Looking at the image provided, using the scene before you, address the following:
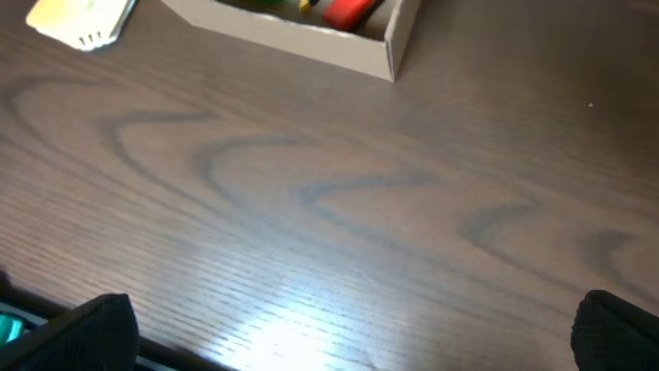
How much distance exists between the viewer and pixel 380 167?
1.244 ft

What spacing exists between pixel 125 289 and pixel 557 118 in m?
0.389

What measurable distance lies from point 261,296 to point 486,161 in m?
0.215

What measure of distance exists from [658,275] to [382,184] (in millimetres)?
220

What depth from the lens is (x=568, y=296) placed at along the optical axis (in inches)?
13.74

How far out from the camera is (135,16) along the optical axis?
0.425m

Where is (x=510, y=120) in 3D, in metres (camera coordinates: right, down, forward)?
(0.146, -0.053, 0.363)

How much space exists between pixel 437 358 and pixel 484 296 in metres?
0.061

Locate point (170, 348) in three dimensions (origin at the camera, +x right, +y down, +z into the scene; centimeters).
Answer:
(-13.3, 13.7, 40.3)

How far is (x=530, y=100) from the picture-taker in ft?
1.183

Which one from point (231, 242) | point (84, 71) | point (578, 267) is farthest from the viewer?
point (84, 71)

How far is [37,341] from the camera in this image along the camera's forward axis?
75mm

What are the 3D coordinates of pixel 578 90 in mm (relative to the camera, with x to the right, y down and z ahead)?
(199, -76, 354)

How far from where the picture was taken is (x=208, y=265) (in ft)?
1.315

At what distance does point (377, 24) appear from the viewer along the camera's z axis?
38.4cm

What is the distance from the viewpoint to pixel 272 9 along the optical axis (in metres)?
0.402

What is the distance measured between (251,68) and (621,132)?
0.308 m

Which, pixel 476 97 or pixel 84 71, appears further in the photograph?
pixel 84 71

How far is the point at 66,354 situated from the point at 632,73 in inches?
16.04

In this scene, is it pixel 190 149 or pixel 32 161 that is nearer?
pixel 190 149

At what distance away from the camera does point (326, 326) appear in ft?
1.248

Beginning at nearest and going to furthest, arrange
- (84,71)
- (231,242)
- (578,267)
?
1. (578,267)
2. (231,242)
3. (84,71)

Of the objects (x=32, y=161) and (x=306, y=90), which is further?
(x=32, y=161)
